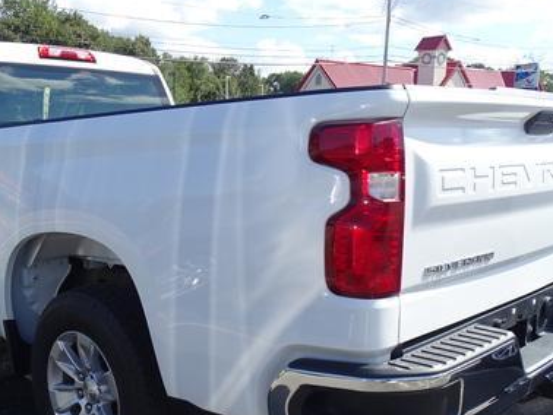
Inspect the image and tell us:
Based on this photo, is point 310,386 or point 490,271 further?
point 490,271

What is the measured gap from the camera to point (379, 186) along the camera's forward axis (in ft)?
7.11

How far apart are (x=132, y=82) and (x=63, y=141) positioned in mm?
2201

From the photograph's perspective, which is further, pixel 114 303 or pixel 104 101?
pixel 104 101

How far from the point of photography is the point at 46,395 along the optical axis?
10.5ft

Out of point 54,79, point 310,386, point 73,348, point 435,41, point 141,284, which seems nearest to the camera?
point 310,386

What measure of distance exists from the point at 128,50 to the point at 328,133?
3189 inches

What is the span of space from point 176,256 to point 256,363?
0.48m

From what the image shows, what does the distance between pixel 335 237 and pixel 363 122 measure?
35 centimetres

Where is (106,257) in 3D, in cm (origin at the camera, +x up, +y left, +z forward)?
(-23, 76, 312)

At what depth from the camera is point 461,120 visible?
2.44 m

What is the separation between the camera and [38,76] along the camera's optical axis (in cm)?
458

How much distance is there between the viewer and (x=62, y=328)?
3.06 m

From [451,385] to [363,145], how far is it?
2.53ft

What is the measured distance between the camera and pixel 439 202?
2.34m

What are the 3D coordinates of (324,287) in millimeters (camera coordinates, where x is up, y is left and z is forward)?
(-244, -143, 2171)

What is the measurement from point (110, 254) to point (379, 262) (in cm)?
137

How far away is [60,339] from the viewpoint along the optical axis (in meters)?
3.12

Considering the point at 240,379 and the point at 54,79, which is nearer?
the point at 240,379

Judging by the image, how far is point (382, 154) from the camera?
2.16 meters

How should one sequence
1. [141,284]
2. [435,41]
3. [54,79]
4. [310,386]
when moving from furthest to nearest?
1. [435,41]
2. [54,79]
3. [141,284]
4. [310,386]

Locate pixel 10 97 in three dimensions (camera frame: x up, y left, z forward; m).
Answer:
(0.70, 1.68, 4.39)

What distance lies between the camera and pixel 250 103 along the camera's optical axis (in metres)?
2.34
